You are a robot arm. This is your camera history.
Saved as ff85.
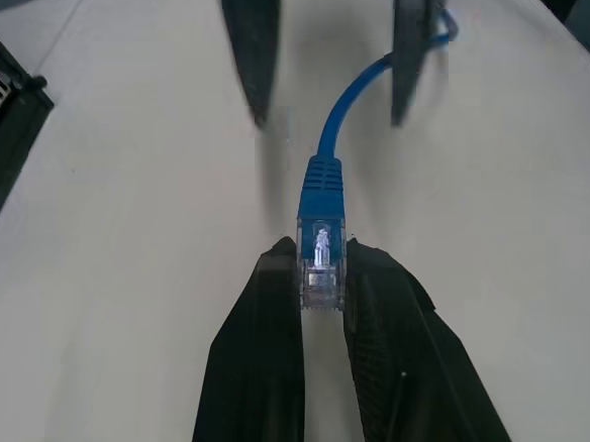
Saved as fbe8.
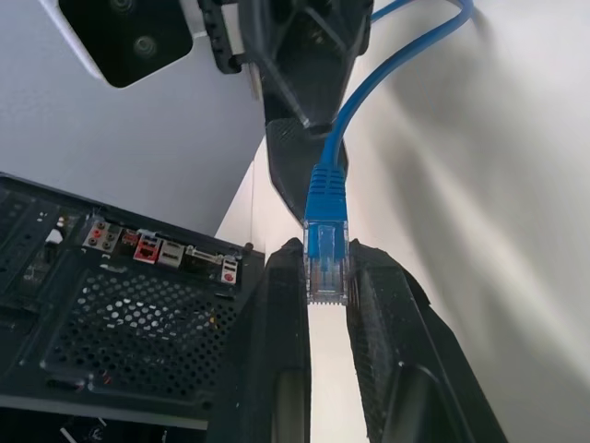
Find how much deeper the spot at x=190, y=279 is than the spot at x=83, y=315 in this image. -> 7.0 cm
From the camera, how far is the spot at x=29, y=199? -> 31.1 cm
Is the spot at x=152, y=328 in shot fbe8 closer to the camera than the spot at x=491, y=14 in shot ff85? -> no
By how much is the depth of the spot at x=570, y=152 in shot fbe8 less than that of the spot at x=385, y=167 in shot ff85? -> 5.8 cm
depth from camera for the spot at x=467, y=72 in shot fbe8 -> 19.0 cm
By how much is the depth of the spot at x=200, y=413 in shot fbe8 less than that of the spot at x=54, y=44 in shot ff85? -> 13.5 cm
